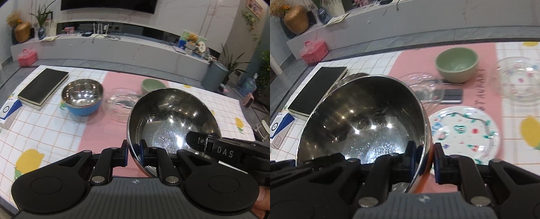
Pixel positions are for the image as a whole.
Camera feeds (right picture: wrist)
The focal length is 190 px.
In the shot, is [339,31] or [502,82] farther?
[339,31]

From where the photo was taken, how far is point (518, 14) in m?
1.13

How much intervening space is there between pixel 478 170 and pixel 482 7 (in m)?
1.47

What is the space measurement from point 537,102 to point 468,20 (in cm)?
123.3

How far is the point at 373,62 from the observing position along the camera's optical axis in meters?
0.61

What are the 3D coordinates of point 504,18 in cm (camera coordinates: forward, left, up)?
(119.7, -74.8, 70.1)

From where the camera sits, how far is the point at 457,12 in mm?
1297

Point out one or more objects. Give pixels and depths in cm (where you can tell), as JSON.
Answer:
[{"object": "blue-and-white box", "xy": [277, 131], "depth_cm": 48.8}, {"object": "large steel bowl", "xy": [367, 113], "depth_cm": 17.8}, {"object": "black book", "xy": [318, 87], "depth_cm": 57.6}, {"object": "patterned plate", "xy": [463, 131], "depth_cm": 33.1}, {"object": "clear glass bowl", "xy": [423, 85]}, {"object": "clear glass dish", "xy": [522, 82]}]

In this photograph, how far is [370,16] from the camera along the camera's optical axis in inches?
59.81

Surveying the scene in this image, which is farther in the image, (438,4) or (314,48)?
(314,48)

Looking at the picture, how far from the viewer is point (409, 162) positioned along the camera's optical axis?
9.8 centimetres

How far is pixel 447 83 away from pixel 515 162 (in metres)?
0.24

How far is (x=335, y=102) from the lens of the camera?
0.17 meters

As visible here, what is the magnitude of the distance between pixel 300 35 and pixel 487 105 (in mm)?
2321

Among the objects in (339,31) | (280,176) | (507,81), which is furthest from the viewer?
(339,31)

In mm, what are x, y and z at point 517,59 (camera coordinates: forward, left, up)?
(395, -269, 121)

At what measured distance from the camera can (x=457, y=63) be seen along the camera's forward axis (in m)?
0.44

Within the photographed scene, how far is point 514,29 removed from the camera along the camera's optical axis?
119.5 cm
